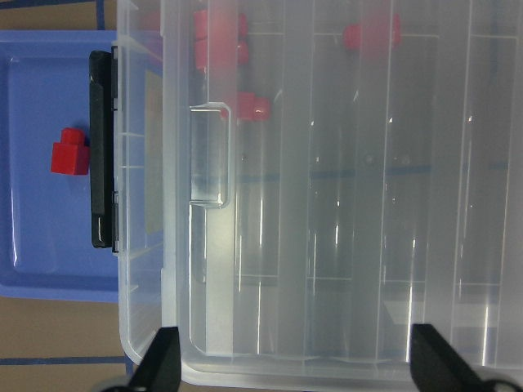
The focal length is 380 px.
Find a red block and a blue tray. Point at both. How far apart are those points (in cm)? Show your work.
Red block: pixel (69, 159), depth ≈ 44.8 cm
Blue tray: pixel (50, 261), depth ≈ 49.2 cm
Gap across the image ≈ 13.7 cm
Depth gap = 49.2 - 44.8 = 4.4 cm
Distance = √(gap across the image² + depth gap²) = √(13.7² + 4.4²) = 14.4 cm
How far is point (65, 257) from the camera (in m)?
0.490
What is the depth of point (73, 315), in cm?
49.7
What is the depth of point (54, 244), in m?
0.490
